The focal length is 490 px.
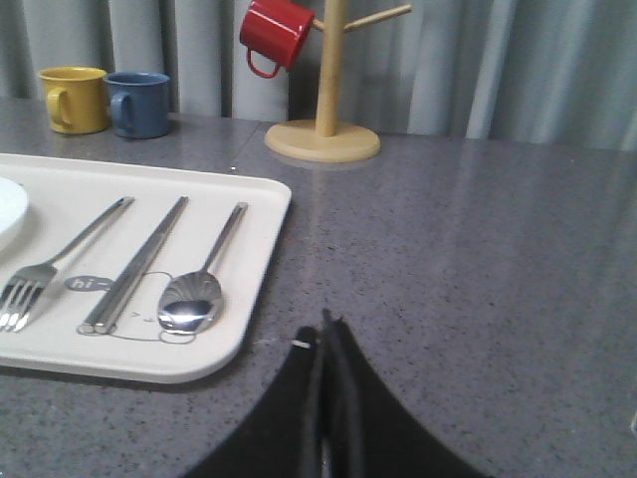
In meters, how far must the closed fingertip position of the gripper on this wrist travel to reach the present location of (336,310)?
0.20

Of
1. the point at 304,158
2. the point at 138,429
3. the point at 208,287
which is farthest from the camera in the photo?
the point at 304,158

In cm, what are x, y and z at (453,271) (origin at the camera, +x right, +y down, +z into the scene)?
(10.4, 3.3, 37.0)

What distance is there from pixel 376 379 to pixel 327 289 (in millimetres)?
251

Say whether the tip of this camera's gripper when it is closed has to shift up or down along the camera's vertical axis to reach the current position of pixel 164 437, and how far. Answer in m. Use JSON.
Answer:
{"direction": "down", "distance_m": 0.063}

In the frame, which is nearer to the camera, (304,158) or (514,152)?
(304,158)

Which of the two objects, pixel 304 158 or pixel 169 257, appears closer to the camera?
pixel 169 257

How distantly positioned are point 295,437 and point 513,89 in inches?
28.03

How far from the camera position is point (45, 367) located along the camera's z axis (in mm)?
244

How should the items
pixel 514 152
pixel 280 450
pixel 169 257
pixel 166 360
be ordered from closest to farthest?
pixel 280 450 → pixel 166 360 → pixel 169 257 → pixel 514 152

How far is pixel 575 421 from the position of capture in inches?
9.75

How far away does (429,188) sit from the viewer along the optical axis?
518 mm

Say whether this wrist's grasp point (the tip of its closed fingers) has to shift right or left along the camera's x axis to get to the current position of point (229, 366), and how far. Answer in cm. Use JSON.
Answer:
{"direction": "left", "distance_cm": 5.0}

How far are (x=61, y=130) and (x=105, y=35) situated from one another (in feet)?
0.63

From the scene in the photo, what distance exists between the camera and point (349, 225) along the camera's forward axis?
1.405 ft

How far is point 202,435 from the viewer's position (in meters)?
0.23

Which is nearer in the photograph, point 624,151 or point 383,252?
point 383,252

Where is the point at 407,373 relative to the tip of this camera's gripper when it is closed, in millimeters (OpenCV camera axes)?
(48, 48, 153)

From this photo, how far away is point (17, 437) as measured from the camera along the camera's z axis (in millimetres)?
218

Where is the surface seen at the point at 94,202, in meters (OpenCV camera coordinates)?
(-0.193, -0.022, 0.430)

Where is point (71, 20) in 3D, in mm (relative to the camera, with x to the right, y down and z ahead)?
(-333, -282, 675)

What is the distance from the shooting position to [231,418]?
23.5cm

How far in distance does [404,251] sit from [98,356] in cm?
23.2

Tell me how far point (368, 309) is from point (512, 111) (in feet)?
1.65

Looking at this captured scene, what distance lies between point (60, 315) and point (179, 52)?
19.30 inches

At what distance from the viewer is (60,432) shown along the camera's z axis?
0.730 ft

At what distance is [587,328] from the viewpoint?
318mm
